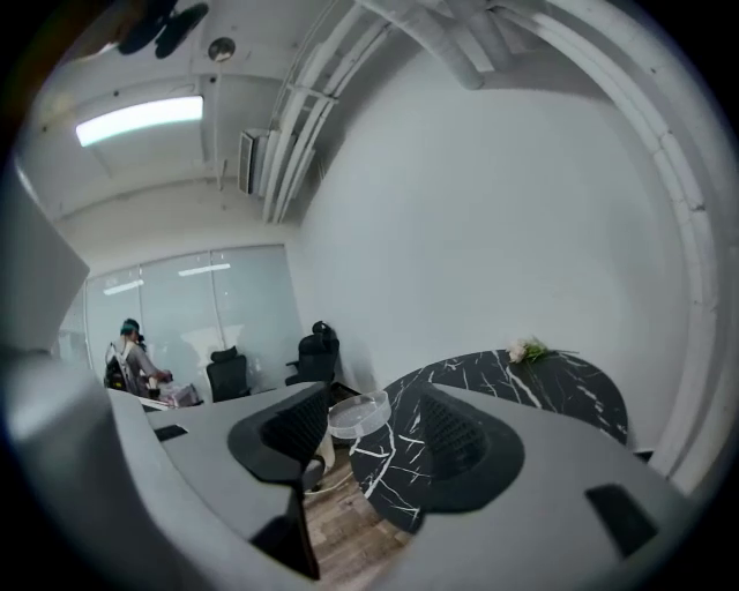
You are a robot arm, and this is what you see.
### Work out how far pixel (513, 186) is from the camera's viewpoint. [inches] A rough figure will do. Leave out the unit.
23

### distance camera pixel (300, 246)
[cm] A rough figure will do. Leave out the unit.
277

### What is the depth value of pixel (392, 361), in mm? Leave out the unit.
1439

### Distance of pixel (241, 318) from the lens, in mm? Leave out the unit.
2082

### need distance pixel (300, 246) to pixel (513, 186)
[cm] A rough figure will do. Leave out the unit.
289

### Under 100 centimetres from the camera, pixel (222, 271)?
no

